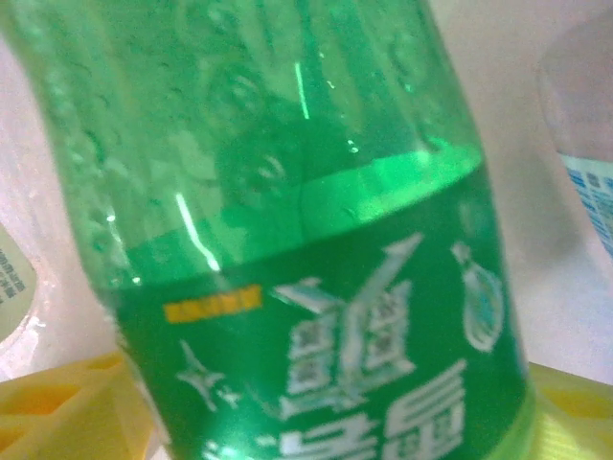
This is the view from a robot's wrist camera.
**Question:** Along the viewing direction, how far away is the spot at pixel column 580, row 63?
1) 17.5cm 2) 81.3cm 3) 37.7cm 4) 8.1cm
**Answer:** 4)

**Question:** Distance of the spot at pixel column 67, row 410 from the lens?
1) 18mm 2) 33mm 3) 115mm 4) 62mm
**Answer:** 4)

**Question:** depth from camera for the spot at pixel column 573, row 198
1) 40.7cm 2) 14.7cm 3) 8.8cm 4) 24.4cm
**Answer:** 3)

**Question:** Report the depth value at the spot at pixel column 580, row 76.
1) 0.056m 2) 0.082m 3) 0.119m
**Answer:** 2)

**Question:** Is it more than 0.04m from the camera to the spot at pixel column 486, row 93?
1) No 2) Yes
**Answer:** 2)

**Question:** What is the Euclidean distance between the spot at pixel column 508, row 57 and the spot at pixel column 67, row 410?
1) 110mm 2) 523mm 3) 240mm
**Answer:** 1)

